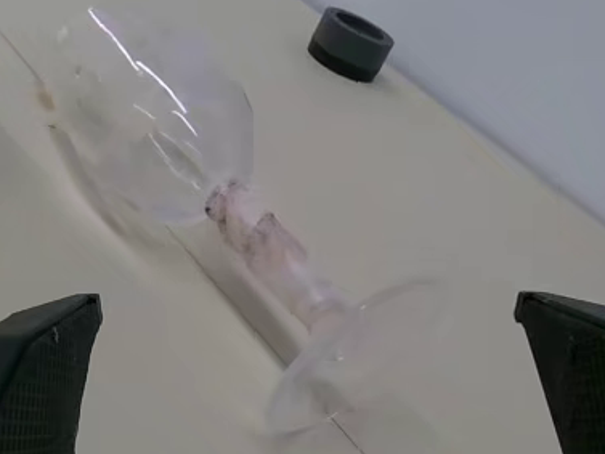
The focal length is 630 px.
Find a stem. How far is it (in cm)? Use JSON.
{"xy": [275, 255], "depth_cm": 23.1}
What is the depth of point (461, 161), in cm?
49.3
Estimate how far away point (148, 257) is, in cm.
24.8
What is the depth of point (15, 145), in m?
0.267
